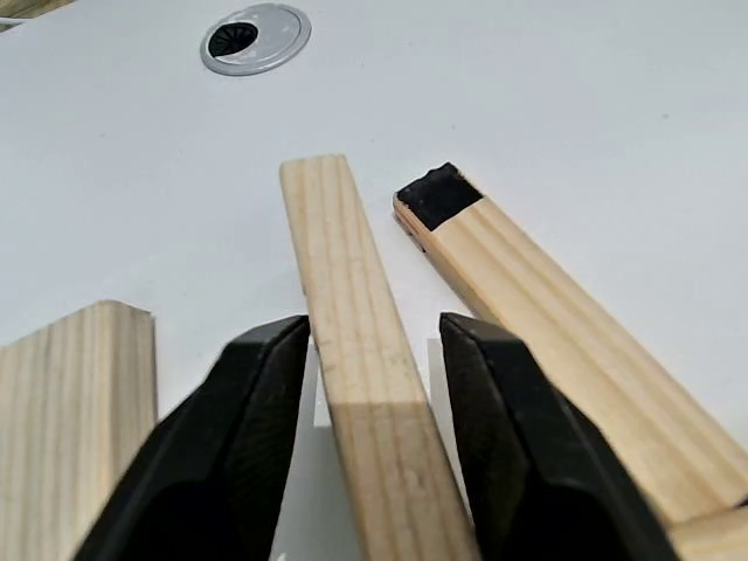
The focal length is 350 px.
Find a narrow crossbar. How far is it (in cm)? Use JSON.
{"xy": [340, 258], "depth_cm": 9.8}
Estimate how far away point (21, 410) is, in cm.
9.8
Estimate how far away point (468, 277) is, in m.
0.108
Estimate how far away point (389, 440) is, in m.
0.073
